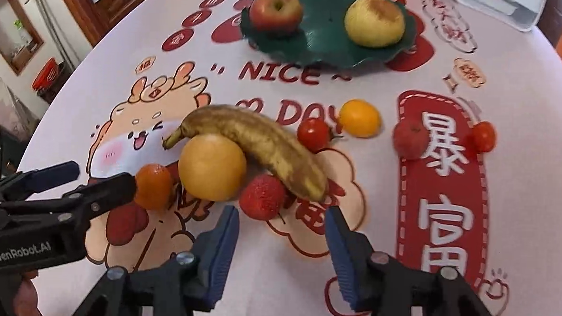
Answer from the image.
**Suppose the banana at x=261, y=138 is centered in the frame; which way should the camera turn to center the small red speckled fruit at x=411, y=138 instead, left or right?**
right

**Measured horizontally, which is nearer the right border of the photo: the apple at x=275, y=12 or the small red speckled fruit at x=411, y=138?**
the small red speckled fruit

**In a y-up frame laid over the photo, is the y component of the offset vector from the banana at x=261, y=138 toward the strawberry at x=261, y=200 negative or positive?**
negative

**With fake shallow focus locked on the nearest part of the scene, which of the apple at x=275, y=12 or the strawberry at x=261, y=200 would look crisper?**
the strawberry

